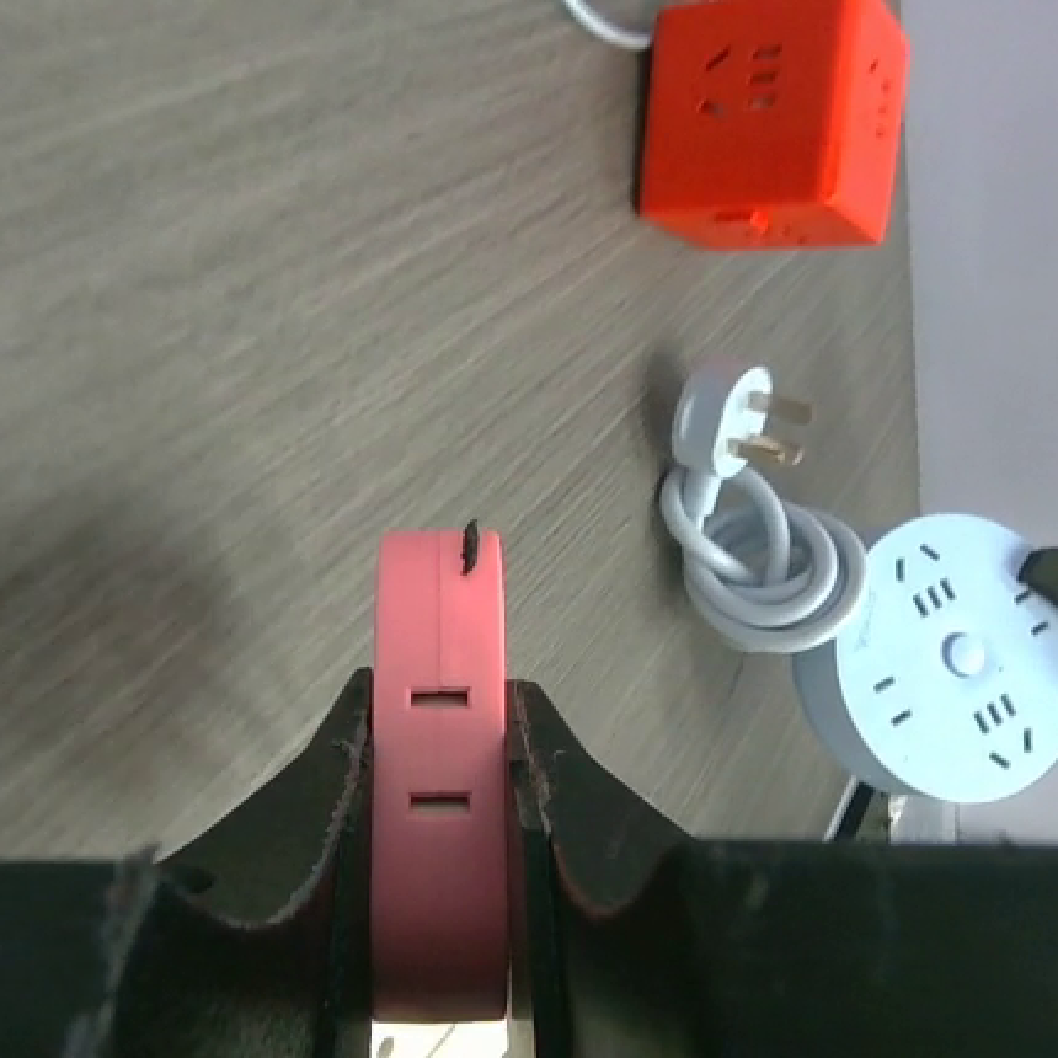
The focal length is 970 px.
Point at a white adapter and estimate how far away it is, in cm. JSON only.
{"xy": [946, 695], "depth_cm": 32.1}
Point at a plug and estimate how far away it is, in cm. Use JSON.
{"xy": [727, 404], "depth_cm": 29.6}
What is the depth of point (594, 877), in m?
0.074
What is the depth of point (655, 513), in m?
0.324
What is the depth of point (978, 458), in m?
0.654
